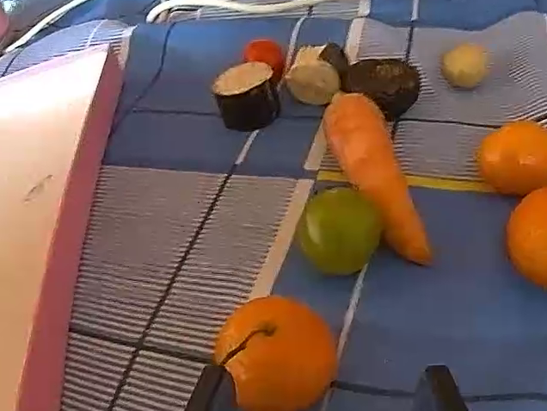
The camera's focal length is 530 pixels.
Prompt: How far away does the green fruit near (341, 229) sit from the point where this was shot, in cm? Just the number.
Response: 19.8

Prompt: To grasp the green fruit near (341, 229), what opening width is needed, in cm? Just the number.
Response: 3.1

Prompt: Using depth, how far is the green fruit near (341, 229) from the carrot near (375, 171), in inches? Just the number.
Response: 1.4

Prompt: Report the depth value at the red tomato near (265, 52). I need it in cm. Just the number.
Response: 30.8

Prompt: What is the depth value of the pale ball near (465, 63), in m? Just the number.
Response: 0.277

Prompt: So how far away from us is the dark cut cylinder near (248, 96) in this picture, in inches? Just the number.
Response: 10.8

